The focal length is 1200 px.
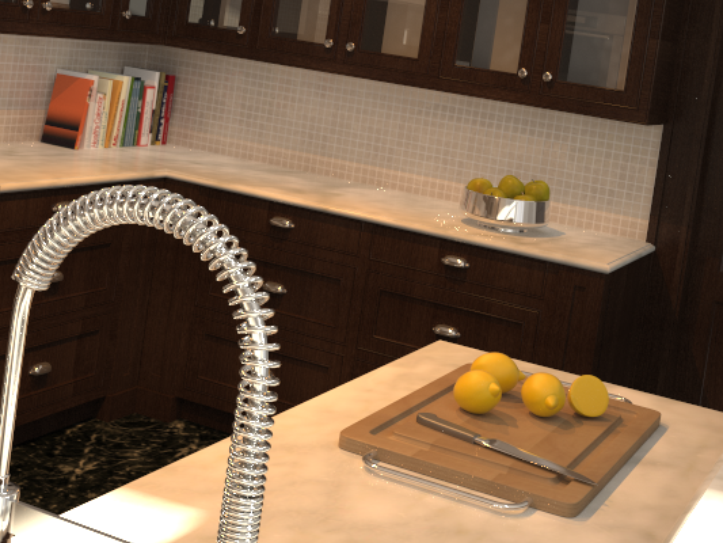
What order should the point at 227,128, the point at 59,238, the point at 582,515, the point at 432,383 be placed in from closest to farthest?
the point at 59,238 → the point at 582,515 → the point at 432,383 → the point at 227,128

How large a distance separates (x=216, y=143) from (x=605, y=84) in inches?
71.0

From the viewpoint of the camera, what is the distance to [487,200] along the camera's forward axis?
4014 mm

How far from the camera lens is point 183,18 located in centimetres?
471

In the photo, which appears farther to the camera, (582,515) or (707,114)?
(707,114)

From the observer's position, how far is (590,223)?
14.3 ft

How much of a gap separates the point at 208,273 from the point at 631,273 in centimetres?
151

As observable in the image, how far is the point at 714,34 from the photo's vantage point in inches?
160

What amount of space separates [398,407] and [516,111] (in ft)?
8.51

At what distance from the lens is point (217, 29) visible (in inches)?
183

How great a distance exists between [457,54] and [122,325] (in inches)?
60.8

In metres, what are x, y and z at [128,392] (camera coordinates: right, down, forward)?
(-0.85, 0.43, 4.55)

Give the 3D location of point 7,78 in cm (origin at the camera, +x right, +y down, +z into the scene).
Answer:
(-131, -72, 448)

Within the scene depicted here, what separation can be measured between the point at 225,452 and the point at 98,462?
7.99 ft

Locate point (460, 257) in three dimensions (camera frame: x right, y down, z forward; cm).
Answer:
(33, -5, 397)

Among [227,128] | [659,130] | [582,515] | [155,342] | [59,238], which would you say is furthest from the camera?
[227,128]

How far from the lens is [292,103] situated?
4.88 m

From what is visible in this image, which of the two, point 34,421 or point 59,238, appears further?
point 34,421

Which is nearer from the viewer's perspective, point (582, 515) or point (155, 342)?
point (582, 515)

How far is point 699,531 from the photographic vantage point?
1248mm

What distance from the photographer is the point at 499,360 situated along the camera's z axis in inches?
84.7

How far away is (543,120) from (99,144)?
1738mm

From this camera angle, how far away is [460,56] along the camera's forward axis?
166 inches
